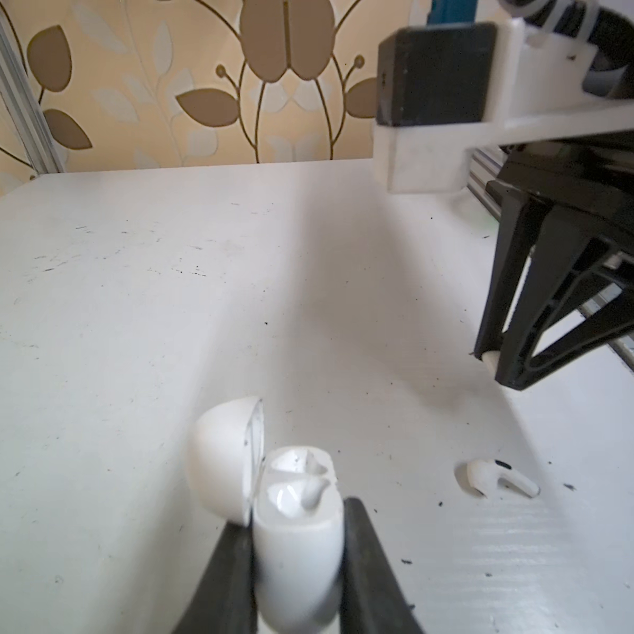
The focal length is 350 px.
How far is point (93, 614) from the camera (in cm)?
14.8
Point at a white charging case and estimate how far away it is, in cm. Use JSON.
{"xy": [274, 492], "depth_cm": 7.8}
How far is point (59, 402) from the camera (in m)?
0.24
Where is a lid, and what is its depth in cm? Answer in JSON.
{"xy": [224, 452], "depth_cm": 8.1}
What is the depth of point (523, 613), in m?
0.14
